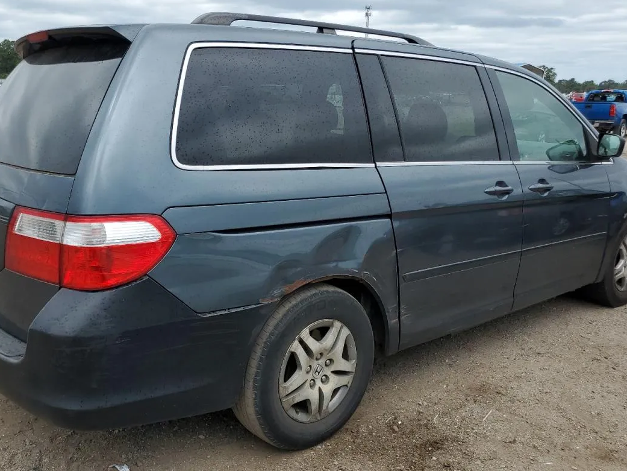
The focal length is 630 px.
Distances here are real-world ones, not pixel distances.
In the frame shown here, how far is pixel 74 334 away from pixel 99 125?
74cm

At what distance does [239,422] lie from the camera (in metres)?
3.08

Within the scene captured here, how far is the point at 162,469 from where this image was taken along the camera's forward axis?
272 cm

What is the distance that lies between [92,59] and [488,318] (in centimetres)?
260

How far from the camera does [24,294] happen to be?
7.53 feet

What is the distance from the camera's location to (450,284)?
335 cm

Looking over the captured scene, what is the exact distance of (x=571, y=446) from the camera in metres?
3.00

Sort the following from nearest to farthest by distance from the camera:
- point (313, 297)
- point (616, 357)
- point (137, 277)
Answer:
point (137, 277) → point (313, 297) → point (616, 357)

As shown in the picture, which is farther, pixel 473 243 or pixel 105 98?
pixel 473 243

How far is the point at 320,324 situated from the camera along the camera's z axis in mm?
2759

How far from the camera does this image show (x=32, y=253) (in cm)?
224

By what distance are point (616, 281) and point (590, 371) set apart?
4.31 feet

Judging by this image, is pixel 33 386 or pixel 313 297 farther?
pixel 313 297

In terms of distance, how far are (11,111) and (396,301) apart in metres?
1.98

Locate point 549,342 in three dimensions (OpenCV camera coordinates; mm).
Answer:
(1560, 709, 4234)

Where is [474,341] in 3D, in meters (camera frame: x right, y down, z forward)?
(1.07, 0.70, 4.22)

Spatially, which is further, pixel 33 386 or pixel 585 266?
pixel 585 266

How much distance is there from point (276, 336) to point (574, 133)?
2.82 m

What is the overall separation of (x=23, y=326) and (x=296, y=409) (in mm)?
1203

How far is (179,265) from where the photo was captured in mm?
2259

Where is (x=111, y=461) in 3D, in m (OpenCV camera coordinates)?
(-0.89, 1.00, 2.76)

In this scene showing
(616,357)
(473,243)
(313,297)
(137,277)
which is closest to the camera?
(137,277)

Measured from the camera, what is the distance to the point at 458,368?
3806 millimetres
